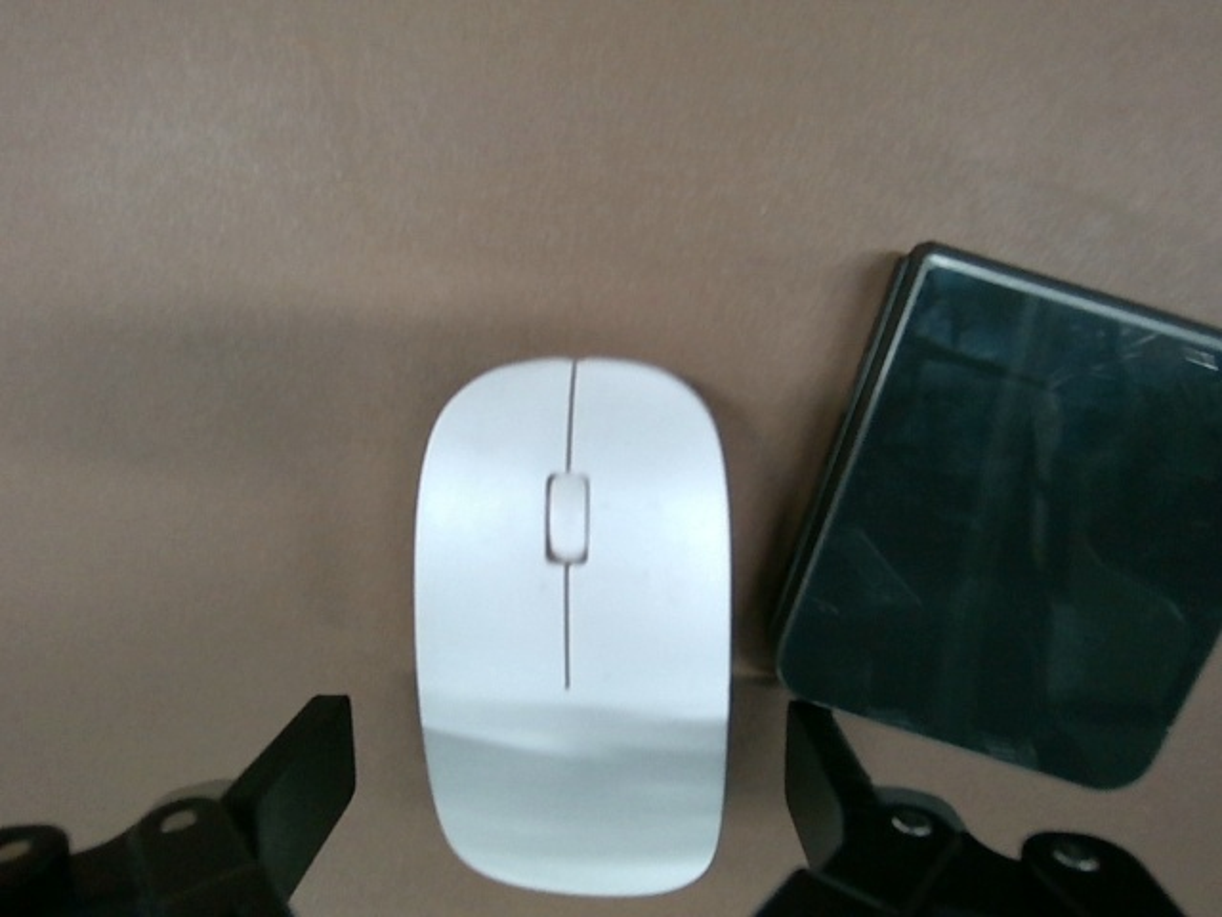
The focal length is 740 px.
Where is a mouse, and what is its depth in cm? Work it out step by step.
Pixel: (575, 497)
Edge pixels: (415, 626), (730, 626)
Size in the image = 730 - 415 = 315 px
True size ≈ 5.4 cm
Distance = focal length · true size / size in the image = 740 · 5.4 / 315 = 12.7 cm
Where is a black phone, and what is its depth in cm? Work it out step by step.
Pixel: (1003, 593)
Edge pixels: (959, 746), (1097, 293)
Size in the image = √((1097 - 959)² + (746 - 293)²) = 474 px
True size ≈ 8.1 cm
Distance = focal length · true size / size in the image = 740 · 8.1 / 474 = 12.6 cm
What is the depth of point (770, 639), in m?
0.139
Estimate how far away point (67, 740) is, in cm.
16.7
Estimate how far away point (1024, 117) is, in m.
0.127
